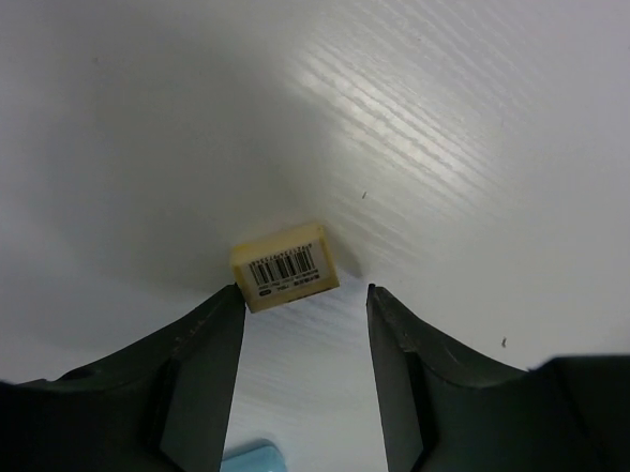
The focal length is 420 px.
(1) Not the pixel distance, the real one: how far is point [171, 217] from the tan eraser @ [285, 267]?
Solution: ~4.1 cm
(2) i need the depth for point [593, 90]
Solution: ~14.1 cm
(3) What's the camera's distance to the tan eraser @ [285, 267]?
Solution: ~14.0 cm
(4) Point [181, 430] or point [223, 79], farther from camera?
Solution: point [223, 79]
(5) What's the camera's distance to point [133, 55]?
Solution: ~11.9 cm
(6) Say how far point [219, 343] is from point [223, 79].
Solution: ~7.6 cm
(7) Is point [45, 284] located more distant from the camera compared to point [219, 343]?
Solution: yes
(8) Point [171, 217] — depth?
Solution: ~13.9 cm
